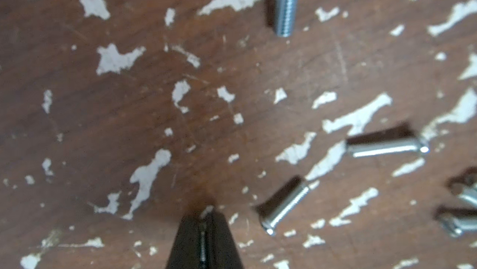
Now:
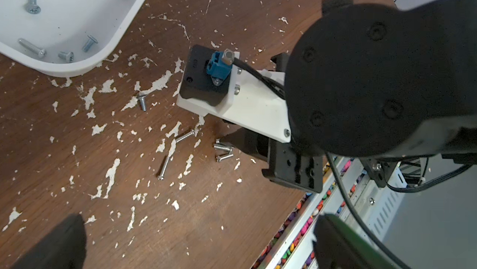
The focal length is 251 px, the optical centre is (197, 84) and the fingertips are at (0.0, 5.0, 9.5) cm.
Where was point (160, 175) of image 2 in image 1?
[271, 215]
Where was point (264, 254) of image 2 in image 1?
out of view
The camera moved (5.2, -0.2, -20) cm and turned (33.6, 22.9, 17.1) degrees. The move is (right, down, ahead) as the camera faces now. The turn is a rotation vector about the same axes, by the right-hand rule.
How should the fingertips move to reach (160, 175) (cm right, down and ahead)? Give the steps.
In image 1: (271, 215)
Lens distortion: small
Corrected for the turn = (271, 215) rotated by (-33.6, -22.9, -17.1) degrees = (267, 456)
Disparity in y = 456 - 175 = 281 px
Pixels from centre = 456 - 84 = 372 px
Depth = (focal length · move down - pixels from centre · move ahead) / disparity = (251 · (-0.2) - 372 · (-20)) / 281 = (-50.2 - (-7440)) / 281 = 7389.8 / 281 = 26.3 cm
Right of the camera ≈ -3.9 cm
Down from the camera ≈ 8.9 cm
Offset = (right, down, depth) - fingertips = (-3.9, 8.9, 26.3) - (0.0, 5.0, 9.5) = (-3.9, 3.9, 16.8) cm
If I closed now, would that point be between the fingertips? no
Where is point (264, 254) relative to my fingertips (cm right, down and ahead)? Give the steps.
In image 1: out of view, so can't triangulate
Estimated depth ≈ 29.7 cm
Right of the camera ≈ 8.0 cm
Down from the camera ≈ 18.8 cm
Offset = (right, down, depth) - fingertips = (8.0, 18.8, 29.7) - (0.0, 5.0, 9.5) = (8.0, 13.8, 20.2) cm
If I closed now, would that point be between the fingertips? no
